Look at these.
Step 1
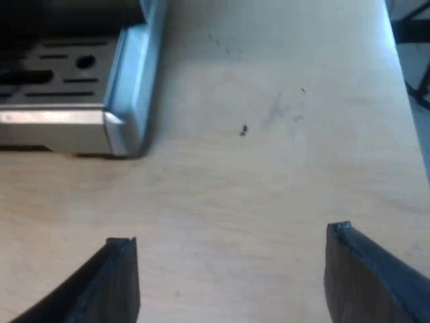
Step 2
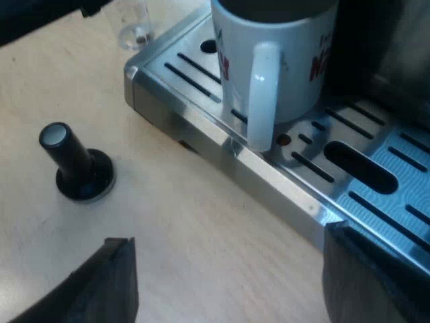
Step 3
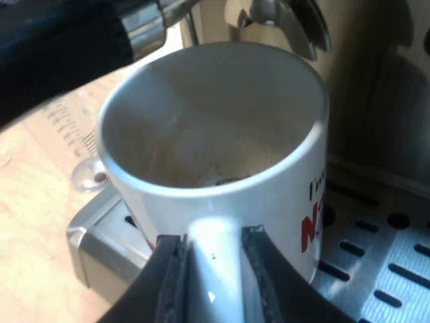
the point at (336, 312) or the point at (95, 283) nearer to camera The point at (336, 312)
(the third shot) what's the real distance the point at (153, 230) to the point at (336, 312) 83 mm
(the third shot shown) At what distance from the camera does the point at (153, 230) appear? 144 mm
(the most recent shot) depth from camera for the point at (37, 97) 109 mm
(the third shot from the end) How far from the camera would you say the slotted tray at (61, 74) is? 388 mm
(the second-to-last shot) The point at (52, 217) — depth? 355 mm
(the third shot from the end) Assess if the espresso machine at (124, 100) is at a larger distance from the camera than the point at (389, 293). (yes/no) Yes
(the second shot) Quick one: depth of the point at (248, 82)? 285 mm
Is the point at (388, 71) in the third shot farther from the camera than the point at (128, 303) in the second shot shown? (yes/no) Yes
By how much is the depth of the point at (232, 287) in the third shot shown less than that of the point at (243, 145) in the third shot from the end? 296 mm
